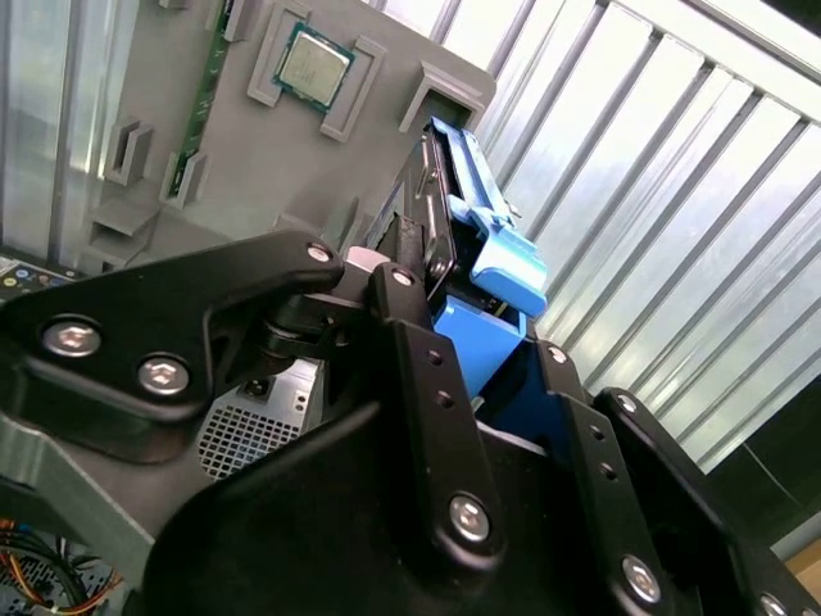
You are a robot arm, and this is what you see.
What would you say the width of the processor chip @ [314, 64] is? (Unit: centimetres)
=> Probably around 3.5 centimetres.
